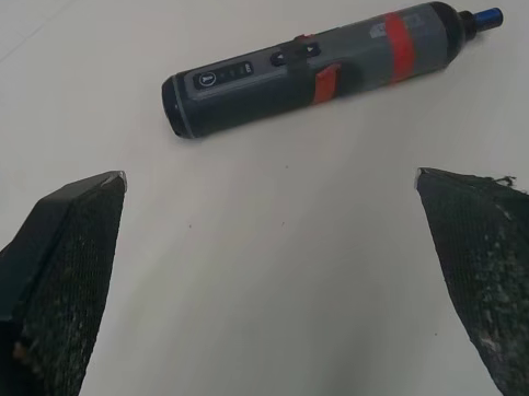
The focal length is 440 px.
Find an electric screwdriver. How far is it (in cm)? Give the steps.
Location: (393, 47)
Opposite edges: (164, 110), (502, 16)
Span in the image = √((502 - 164)² + (110 - 16)²) = 351 px
True span ≈ 17.6 cm
Depth = focal length · true span / span in the image = 440 · 17.6 / 351 = 22.1 cm
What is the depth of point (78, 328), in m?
0.072
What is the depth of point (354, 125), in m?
0.225
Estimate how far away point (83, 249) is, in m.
0.075
